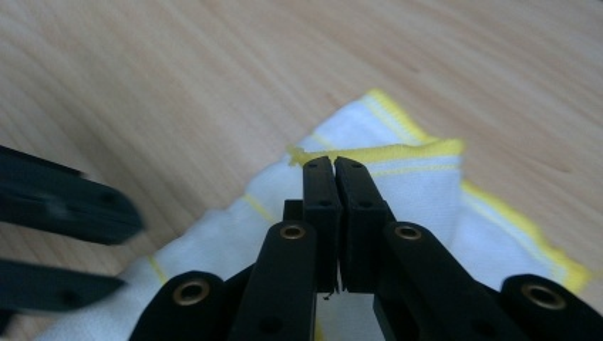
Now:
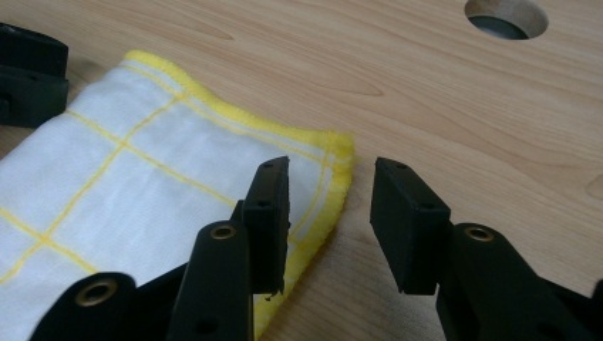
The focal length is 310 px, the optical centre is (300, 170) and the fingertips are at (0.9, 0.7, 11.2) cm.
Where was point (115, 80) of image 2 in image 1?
[347, 114]
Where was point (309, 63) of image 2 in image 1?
[495, 118]
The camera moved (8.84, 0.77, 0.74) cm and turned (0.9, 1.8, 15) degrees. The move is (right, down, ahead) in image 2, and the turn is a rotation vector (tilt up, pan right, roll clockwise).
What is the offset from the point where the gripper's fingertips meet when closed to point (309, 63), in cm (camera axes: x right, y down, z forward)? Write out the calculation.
In image 1: (495, 118)
Lens distortion: small
Corrected for the turn = (495, 118) rotated by (-0.9, -1.8, -15) degrees = (462, 77)
Parallax in x = 462 - 309 = 153 px
Pixels from centre = 462 - 300 = 162 px
Depth = (focal length * move right - pixels from centre * move ahead) / parallax = (310 * 8.84 - 162 * 0.74) / 153 = (2740.4 - 119.88) / 153 = 2620.52 / 153 = 17.1 cm
Right of the camera = (x - centre x) * depth / focal length = (309 - 300) * 17.1 / 310 = 0.5 cm
Down from the camera = (y - centre y) * depth / focal length = (63 - 170) * 17.1 / 310 = -5.9 cm
Offset = (right, down, depth) - fingertips = (0.5, -5.9, 17.1) - (0.9, 0.7, 11.2) = (-0.4, -6.6, 5.9) cm
If I closed now, would that point be between the fingertips? no
